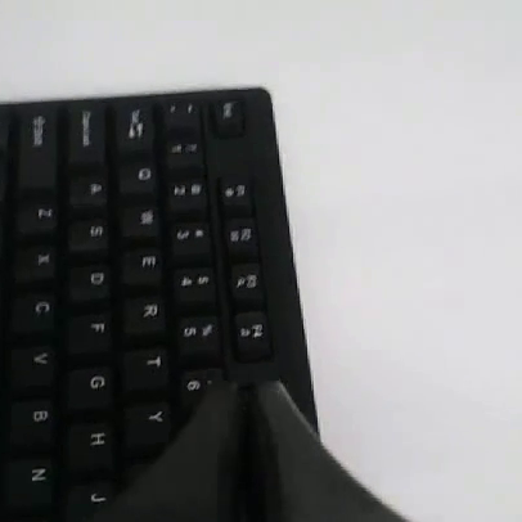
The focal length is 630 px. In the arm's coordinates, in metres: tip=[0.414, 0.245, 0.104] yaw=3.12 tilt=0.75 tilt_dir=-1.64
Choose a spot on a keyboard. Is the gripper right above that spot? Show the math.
Keyboard: pixel (102, 269)
Going straight down, the gripper lands at: (219, 500)
Error right in the picture ~ -0.046 m
Error up in the picture ~ 0.078 m
Picture right, in the arm's axes = (cos(yaw), sin(yaw)) = (cos(3.12), sin(3.12)) = (-1.000, 0.022)
Picture up, in the arm's axes = (-sin(yaw), cos(yaw)) = (-0.022, -1.000)
Move = error right * picture right + error up * picture up = -0.046 * (-1.000, 0.022) + 0.078 * (-0.022, -1.000) = (0.044, -0.079) m
Target = tip + move = (0.414, 0.245) + (0.044, -0.079) = (0.458, 0.166) m
Distance to move = sqrt(0.044**2 + (-0.079)**2) = 0.090 m
Lined up (within 0.02 m)? 0.090 >= 0.02, so no
